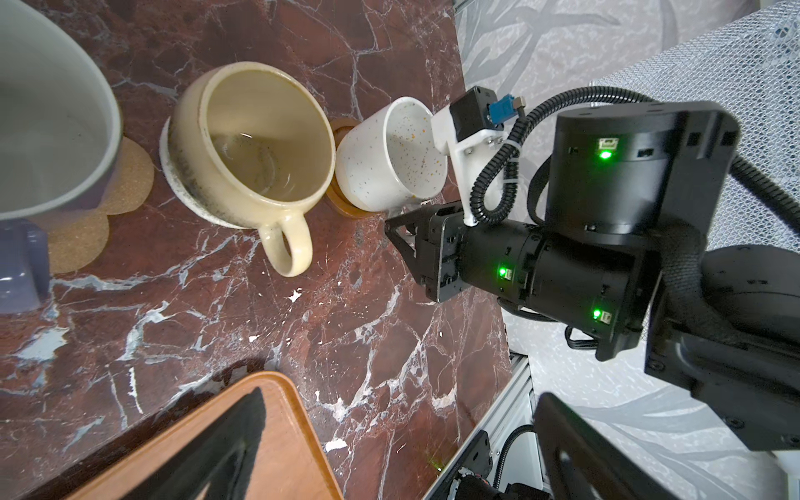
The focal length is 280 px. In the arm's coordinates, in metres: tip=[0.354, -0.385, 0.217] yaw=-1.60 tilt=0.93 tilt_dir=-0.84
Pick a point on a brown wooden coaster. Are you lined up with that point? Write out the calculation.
Brown wooden coaster: at (342, 210)
Where the gripper would land if lowered straight down: (226, 337)
Gap right in the picture ~ 0.102 m
Gap up in the picture ~ 0.118 m
Picture right, in the arm's axes = (cos(yaw), sin(yaw)) = (cos(-1.60), sin(-1.60)) = (-0.029, -1.000)
Picture up, in the arm's axes = (-sin(yaw), cos(yaw)) = (1.000, -0.029)
Move = gap right * picture right + gap up * picture up = 0.102 * (-0.029, -1.000) + 0.118 * (1.000, -0.029) = (0.115, -0.105) m
Goal = tip + move = (0.354, -0.385) + (0.115, -0.105) = (0.469, -0.490) m
Length of the move = sqrt(0.115**2 + (-0.105)**2) = 0.156 m
Lined up (within 0.02 m)? 0.156 >= 0.02, so no
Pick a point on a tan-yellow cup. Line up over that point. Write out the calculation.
Tan-yellow cup: at (251, 142)
Where the gripper would land if lowered straight down: (226, 337)
Gap right in the picture ~ 0.004 m
Gap up in the picture ~ 0.157 m
Picture right, in the arm's axes = (cos(yaw), sin(yaw)) = (cos(-1.60), sin(-1.60)) = (-0.029, -1.000)
Picture up, in the arm's axes = (-sin(yaw), cos(yaw)) = (1.000, -0.029)
Move = gap right * picture right + gap up * picture up = 0.004 * (-0.029, -1.000) + 0.157 * (1.000, -0.029) = (0.157, -0.009) m
Goal = tip + move = (0.354, -0.385) + (0.157, -0.009) = (0.511, -0.394) m
Length of the move = sqrt(0.157**2 + (-0.009)**2) = 0.157 m
Lined up already (within 0.02 m)? 0.157 >= 0.02, so no
